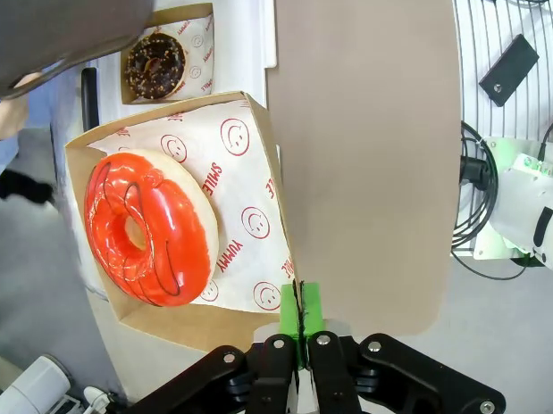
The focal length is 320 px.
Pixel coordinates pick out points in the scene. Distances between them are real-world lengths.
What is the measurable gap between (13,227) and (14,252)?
21.3cm

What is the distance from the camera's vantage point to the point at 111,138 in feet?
0.566

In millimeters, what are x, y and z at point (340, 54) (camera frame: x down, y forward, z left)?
(-195, 378, -83)

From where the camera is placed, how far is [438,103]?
14.70 inches

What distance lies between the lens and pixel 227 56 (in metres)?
0.395

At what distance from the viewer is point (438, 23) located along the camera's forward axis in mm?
342

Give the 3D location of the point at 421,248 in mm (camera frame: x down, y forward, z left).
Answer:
(59, 432, -208)

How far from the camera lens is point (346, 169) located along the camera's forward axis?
16.51 inches

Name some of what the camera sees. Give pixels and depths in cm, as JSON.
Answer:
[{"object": "red-glazed donut", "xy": [148, 225], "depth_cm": 14.6}]

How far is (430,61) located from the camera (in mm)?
360

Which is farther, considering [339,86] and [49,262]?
[49,262]

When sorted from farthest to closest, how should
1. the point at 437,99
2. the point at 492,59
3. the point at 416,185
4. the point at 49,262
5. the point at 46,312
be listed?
1. the point at 46,312
2. the point at 49,262
3. the point at 492,59
4. the point at 416,185
5. the point at 437,99

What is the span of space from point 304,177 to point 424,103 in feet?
0.626

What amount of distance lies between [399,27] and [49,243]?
7.023 feet

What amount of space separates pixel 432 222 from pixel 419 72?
20.6 cm

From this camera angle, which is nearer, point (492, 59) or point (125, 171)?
point (125, 171)

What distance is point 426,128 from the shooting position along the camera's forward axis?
1.265 ft

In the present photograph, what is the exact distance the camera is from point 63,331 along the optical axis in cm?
193.5
